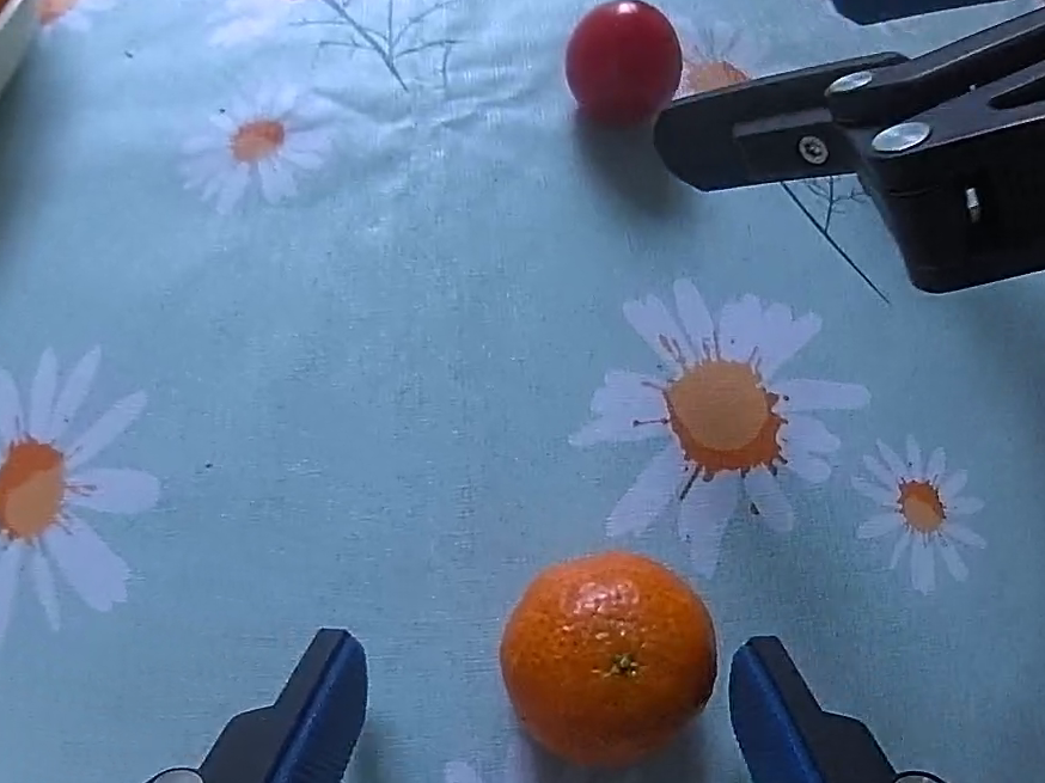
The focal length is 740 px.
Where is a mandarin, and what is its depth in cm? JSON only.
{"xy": [607, 656], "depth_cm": 10.6}
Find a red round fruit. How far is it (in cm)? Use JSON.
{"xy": [623, 59], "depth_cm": 15.5}
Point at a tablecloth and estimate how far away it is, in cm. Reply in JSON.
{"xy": [342, 397], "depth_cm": 14.6}
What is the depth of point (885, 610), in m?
0.145
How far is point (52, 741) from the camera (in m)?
0.115
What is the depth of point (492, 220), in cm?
16.3
